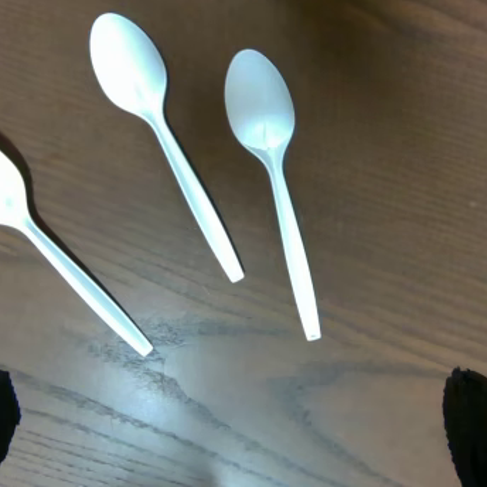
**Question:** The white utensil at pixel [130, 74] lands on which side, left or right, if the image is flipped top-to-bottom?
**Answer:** Left.

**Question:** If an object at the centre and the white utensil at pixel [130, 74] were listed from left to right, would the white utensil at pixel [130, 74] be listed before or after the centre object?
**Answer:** Before.

